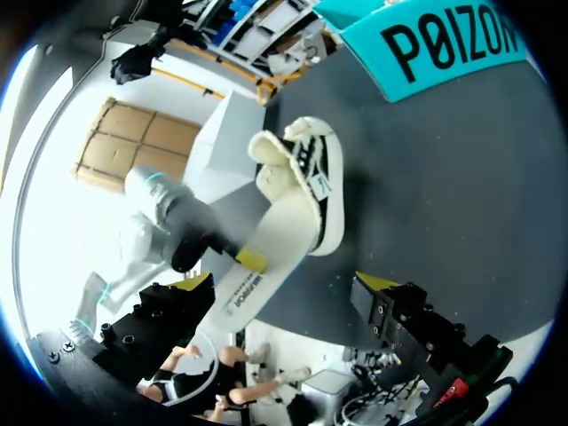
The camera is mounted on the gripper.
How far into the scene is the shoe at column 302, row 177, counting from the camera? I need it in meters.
I'd estimate 0.239m.
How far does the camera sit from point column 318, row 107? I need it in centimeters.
That's 38.6cm.
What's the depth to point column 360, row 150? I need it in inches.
Roughly 11.0in from the viewpoint.
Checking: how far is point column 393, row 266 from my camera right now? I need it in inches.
Approximately 7.9in.
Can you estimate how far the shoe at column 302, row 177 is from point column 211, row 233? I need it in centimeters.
14.6cm
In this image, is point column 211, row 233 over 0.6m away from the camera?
no
